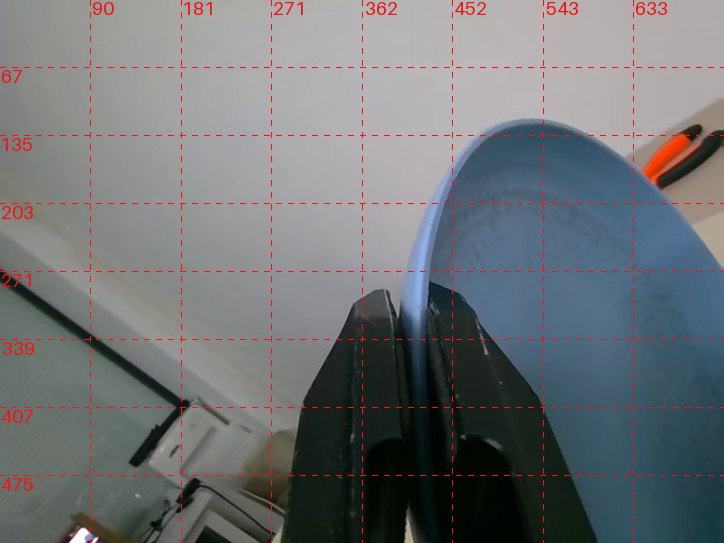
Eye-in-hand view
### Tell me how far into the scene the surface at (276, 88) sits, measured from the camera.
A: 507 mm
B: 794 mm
B

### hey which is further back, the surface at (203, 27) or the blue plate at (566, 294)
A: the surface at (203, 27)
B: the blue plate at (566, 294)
A

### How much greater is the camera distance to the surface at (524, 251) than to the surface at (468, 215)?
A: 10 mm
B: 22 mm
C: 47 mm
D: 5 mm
B

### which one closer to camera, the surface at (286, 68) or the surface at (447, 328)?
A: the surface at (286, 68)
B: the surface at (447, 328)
B

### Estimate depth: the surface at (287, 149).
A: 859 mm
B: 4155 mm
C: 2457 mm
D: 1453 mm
A

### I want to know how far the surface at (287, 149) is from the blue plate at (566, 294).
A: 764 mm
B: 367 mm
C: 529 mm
A

